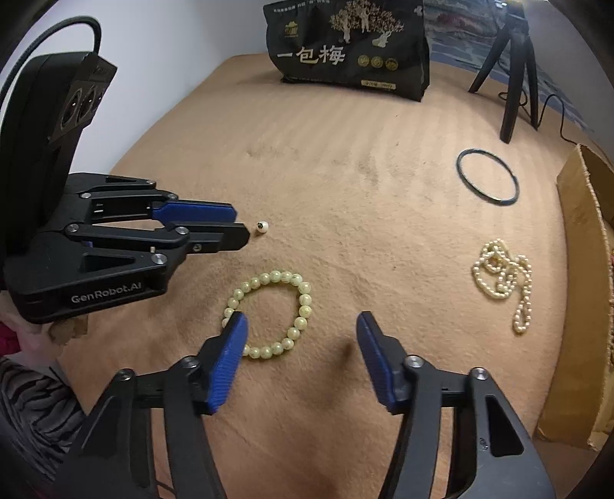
Between the spot at column 263, row 75 and the spot at column 235, row 384, what's closest to the camera? the spot at column 235, row 384
What is the distance between the spot at column 318, row 172 and the spot at column 263, row 75, measured point to point? 32.3 cm
Depth to the spot at column 318, row 172, please. 19.6 cm
Please report the distance between the lens and the spot at column 247, row 287. 15.8 cm
What depth would a depth sensor at the camera report for the spot at column 142, row 206? 12.4 cm
Checking: how far is the spot at column 307, row 74 from my camera right now? 27.9 cm
Tell me if the spot at column 208, row 129 is beyond 40 cm from the camera. nope
